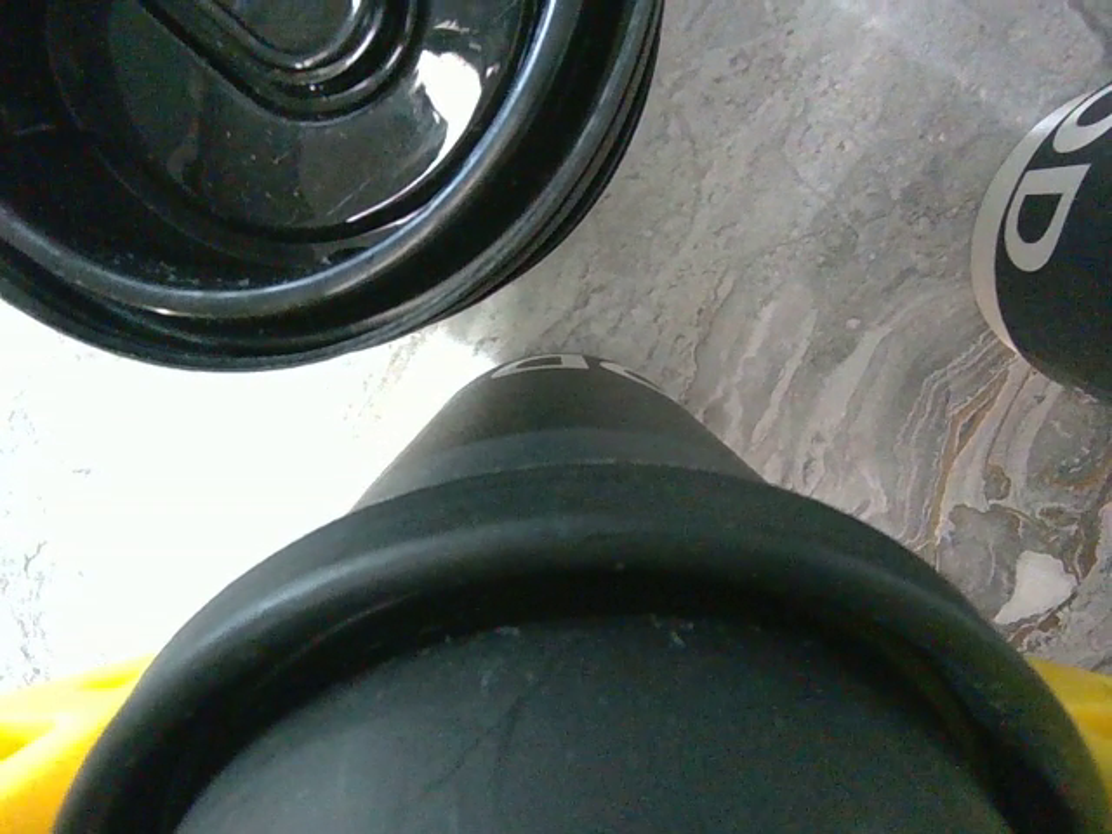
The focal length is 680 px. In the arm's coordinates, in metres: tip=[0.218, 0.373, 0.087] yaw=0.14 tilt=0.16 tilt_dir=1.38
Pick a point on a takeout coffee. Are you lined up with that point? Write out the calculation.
Takeout coffee: at (574, 697)
Spot straight below the gripper: (546, 483)
Error right in the picture ≈ -0.001 m
Error up in the picture ≈ 0.028 m, after correcting for the viewing angle (in raw pixels, the point is below the landing spot)
Picture right, in the arm's axes = (cos(yaw), sin(yaw)) = (cos(0.14), sin(0.14)) = (0.990, 0.140)
Picture up, in the arm's axes = (-sin(yaw), cos(yaw)) = (-0.140, 0.990)
Move = error right · picture right + error up · picture up = -0.001 · (0.990, 0.140) + 0.028 · (-0.140, 0.990) = (-0.005, 0.028) m
Target = tip + move = (0.218, 0.373) + (-0.005, 0.028) = (0.213, 0.401) m
Length of the move = √((-0.005)² + 0.028²) = 0.028 m
Lined up (within 0.02 m)? 0.028 ≥ 0.02, so no
